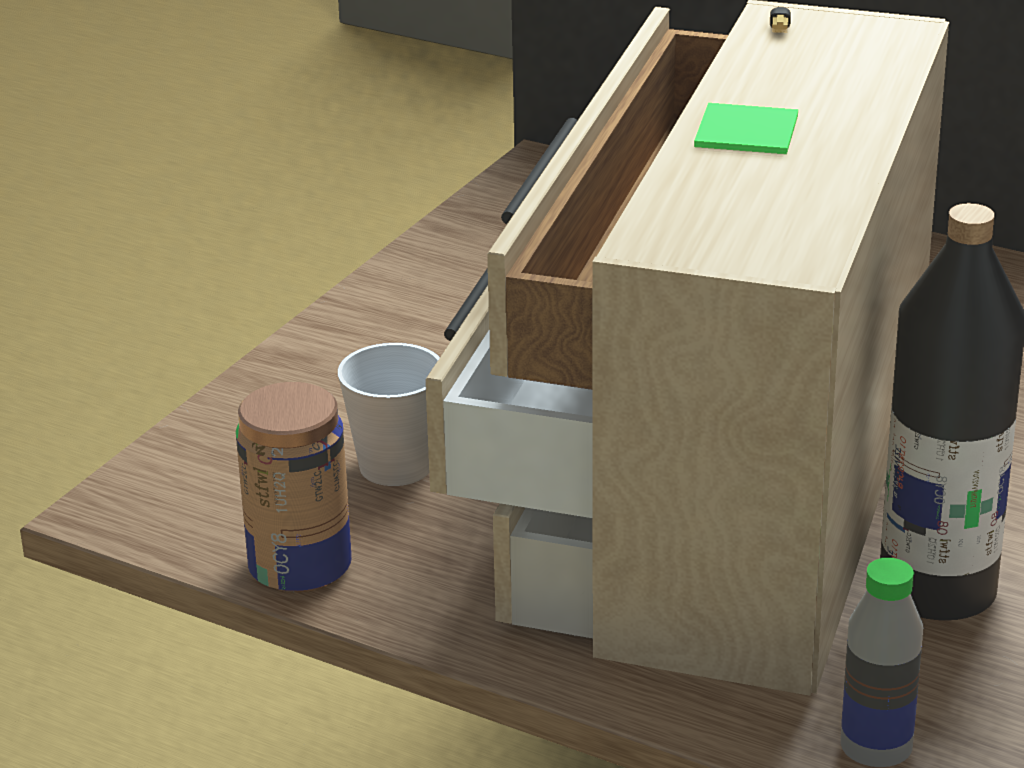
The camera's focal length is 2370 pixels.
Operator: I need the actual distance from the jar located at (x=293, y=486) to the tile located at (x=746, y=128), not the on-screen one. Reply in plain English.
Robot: They're about 0.42 m apart.
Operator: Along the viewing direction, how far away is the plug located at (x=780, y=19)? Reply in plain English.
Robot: I'd say 1.85 m.
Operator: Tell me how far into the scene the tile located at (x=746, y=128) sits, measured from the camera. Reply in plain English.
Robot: Depth: 1.69 m.
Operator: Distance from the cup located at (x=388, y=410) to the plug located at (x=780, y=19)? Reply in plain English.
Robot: Roughly 0.43 m.
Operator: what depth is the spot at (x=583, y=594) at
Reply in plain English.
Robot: I'd estimate 1.69 m.
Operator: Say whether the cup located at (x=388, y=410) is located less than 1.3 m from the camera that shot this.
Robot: nope
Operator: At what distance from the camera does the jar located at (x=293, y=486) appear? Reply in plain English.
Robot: About 1.72 m from the camera.
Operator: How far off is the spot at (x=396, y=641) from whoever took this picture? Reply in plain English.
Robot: It's roughly 1.72 m from the lens.
